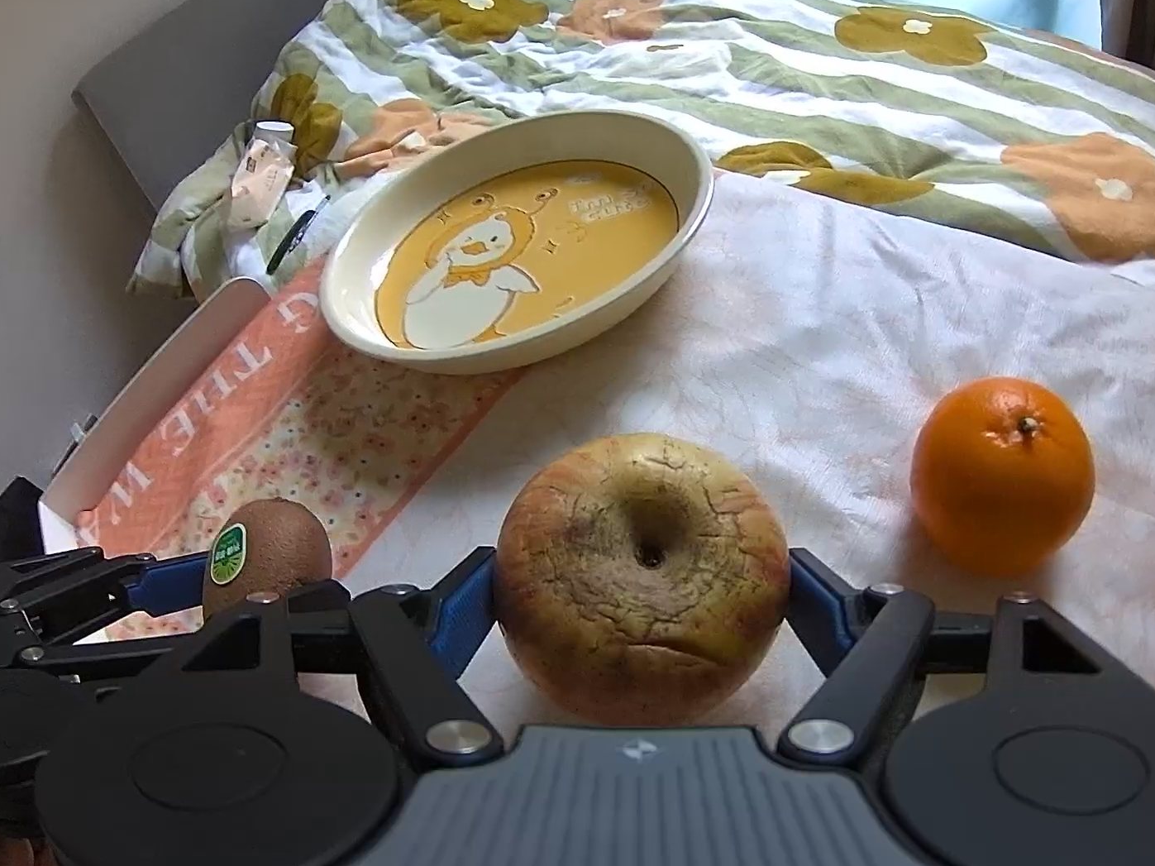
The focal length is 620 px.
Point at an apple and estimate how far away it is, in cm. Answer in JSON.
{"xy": [640, 584], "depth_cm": 11.1}
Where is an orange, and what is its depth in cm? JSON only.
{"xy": [1003, 457], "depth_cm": 14.9}
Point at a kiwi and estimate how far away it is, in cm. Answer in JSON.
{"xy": [273, 543], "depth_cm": 16.7}
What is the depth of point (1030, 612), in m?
0.08
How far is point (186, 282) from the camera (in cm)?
91.7
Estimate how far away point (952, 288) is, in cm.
24.2
